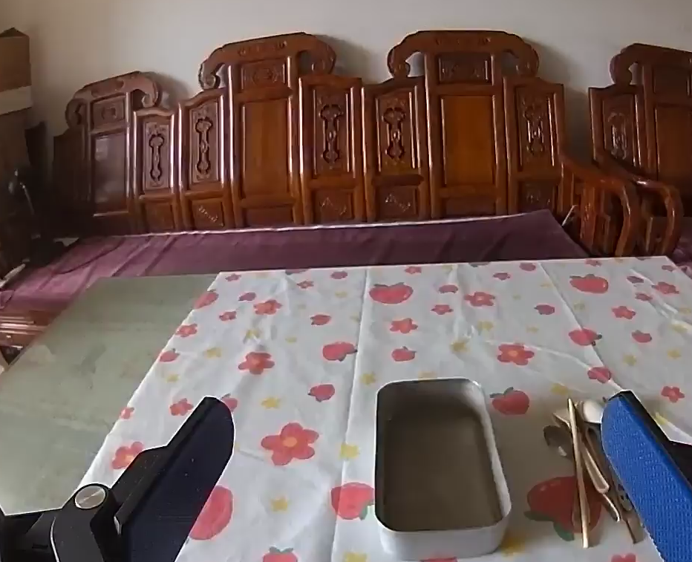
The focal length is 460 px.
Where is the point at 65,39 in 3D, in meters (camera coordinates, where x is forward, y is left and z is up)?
(1.551, 1.305, 1.039)

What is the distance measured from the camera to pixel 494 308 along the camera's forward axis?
2.461 feet

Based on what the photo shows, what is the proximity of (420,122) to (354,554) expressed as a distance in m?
1.365

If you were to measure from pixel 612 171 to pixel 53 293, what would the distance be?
179.7cm

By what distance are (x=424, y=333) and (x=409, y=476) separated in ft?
0.937

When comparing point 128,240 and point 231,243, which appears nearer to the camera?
point 231,243

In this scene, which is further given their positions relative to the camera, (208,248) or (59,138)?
(59,138)

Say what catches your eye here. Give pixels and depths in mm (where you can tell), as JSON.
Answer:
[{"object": "empty metal box", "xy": [439, 468], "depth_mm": 462}, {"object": "carved wooden sofa", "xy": [343, 180], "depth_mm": 1543}, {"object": "glass-topped table", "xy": [70, 359]}]

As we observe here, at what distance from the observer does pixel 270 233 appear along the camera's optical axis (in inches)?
59.62

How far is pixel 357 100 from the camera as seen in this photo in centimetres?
147.7

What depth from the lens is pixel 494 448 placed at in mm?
413

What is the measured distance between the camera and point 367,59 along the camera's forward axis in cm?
147.1

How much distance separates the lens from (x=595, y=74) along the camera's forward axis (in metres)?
1.348

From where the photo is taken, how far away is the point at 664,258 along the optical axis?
0.840m

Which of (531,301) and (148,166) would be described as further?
(148,166)

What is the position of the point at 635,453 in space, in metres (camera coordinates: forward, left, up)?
(0.084, -0.064, -0.041)

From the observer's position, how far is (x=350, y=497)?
1.453 ft

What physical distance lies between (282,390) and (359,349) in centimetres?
13.7
